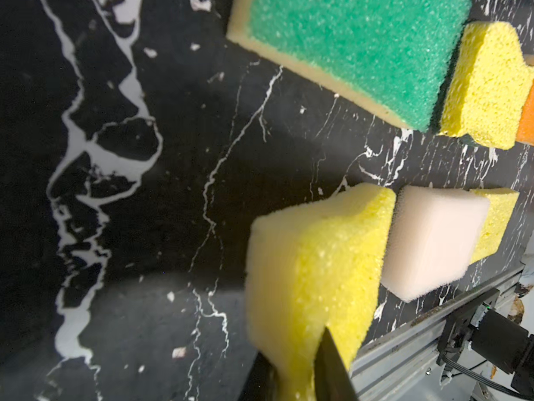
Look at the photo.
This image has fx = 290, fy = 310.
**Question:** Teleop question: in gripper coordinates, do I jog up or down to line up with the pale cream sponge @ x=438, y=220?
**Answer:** down

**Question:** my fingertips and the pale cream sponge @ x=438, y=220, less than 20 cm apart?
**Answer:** yes

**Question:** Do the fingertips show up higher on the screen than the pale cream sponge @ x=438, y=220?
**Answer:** no

